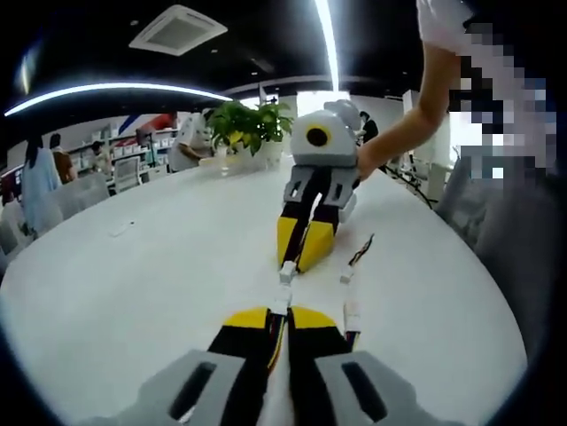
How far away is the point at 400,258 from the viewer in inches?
6.72

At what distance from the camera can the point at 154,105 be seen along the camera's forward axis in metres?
3.71

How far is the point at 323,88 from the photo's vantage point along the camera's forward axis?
172.10 inches

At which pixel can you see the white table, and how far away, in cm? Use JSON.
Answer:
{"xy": [133, 266], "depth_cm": 16.9}

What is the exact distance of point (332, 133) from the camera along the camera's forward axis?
0.585 ft

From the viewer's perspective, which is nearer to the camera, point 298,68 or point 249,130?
point 249,130

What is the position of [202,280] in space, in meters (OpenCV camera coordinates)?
(-0.076, 0.056, 0.158)

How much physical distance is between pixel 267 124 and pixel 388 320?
705mm

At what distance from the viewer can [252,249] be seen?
207mm

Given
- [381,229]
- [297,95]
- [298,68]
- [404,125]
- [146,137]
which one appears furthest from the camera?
[297,95]

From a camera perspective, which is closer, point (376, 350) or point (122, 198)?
point (376, 350)

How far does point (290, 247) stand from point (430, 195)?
12.028 ft

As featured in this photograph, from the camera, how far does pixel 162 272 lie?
16.4cm

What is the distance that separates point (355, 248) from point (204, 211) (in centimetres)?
27.0

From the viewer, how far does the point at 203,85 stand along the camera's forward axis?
3920 millimetres

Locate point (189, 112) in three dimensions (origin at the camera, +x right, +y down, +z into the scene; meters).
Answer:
(-3.197, -3.700, 5.015)

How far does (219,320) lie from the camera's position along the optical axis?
0.383 ft

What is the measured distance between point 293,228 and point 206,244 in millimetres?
112
